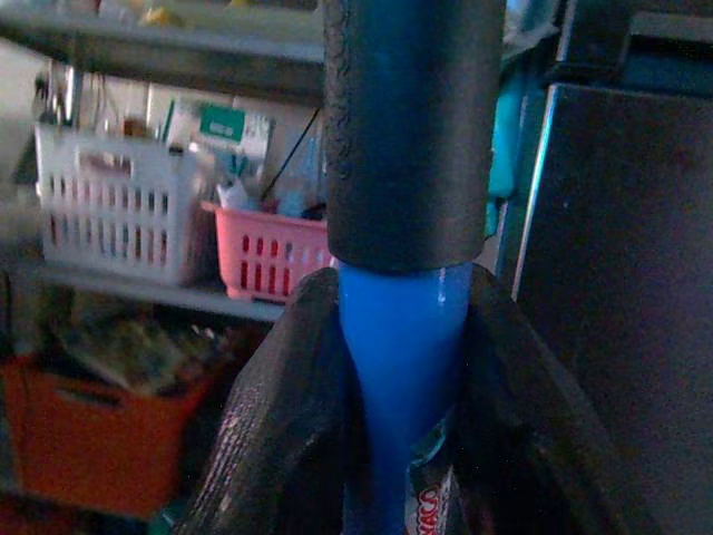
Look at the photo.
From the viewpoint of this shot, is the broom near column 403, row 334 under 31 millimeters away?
nope
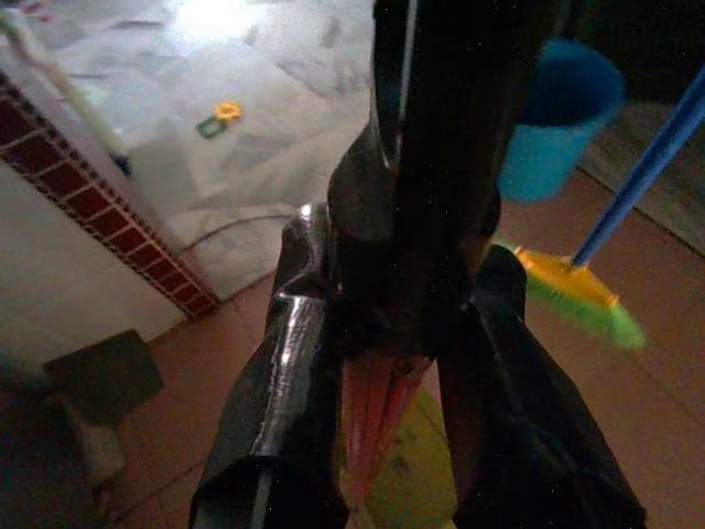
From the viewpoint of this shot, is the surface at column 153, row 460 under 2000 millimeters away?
yep
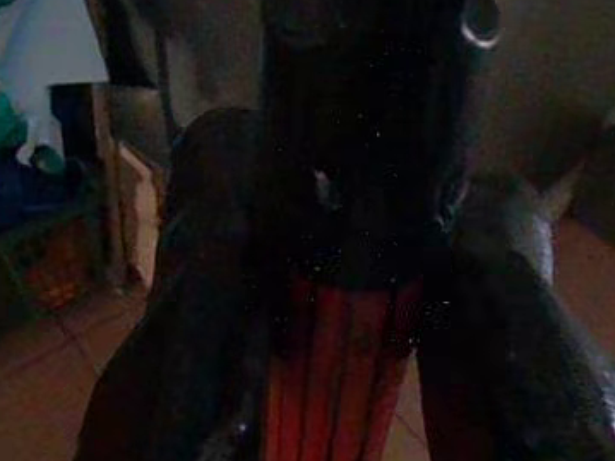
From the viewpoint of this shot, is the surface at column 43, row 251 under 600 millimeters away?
nope
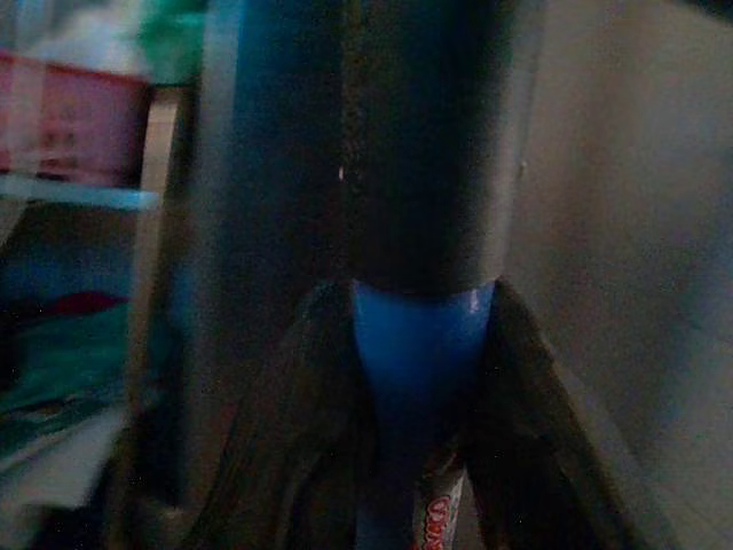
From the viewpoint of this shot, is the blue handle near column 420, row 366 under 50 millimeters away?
nope
